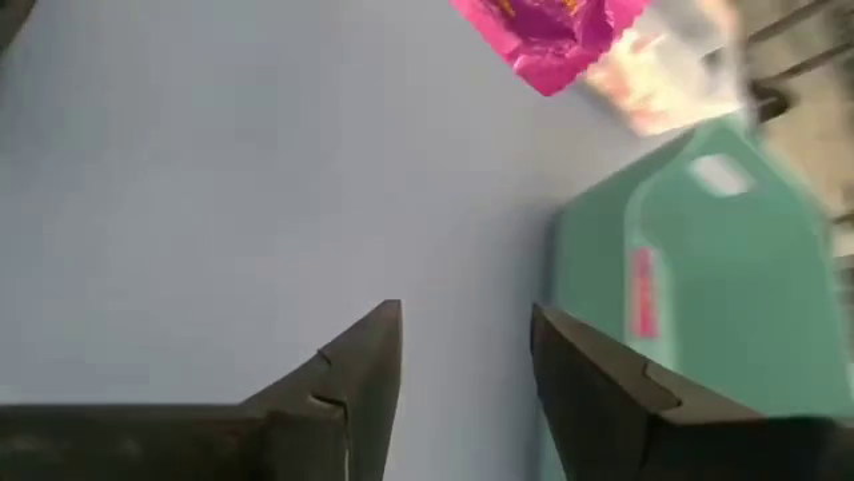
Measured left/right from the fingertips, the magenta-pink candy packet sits 2.0 centimetres right.
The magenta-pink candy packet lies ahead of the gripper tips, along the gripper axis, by 2.8 centimetres.
